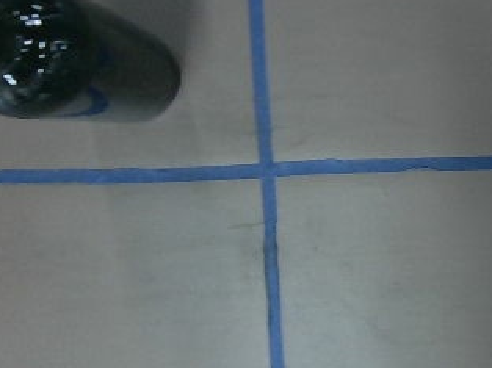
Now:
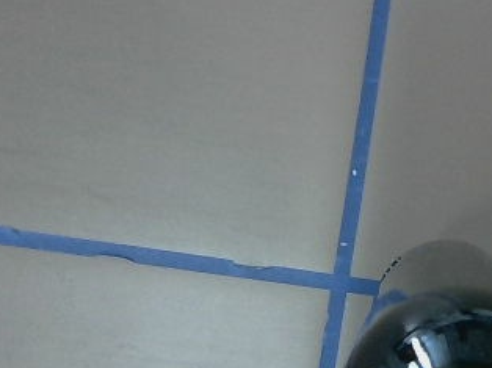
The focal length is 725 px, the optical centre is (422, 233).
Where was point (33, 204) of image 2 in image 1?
[349, 136]
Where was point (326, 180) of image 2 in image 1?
out of view
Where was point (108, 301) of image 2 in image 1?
[420, 206]
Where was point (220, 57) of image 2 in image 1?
out of view
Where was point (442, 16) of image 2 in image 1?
out of view
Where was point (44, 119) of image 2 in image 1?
[347, 65]
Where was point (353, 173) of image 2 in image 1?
out of view
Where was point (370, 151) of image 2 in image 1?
out of view
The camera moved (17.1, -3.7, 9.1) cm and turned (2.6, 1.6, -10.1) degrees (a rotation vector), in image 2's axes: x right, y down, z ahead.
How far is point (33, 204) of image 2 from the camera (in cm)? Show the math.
In image 1: (349, 136)
Lens distortion: small
Corrected for the turn = (349, 136) rotated by (-2.6, -1.6, 10.1) degrees = (344, 156)
Parallax in x = 344 - 33 = 311 px
Pixels from centre = 344 - 422 = -78 px
Depth = (focal length * move right - pixels from centre * move ahead) / parallax = (725 * 17.1 - (-78) * 9.1) / 311 = (12397.5 - (-709.8)) / 311 = 13107.3 / 311 = 42.1 cm
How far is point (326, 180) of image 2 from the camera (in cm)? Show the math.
In image 1: out of view, so can't triangulate
Depth by eye: about 42.9 cm
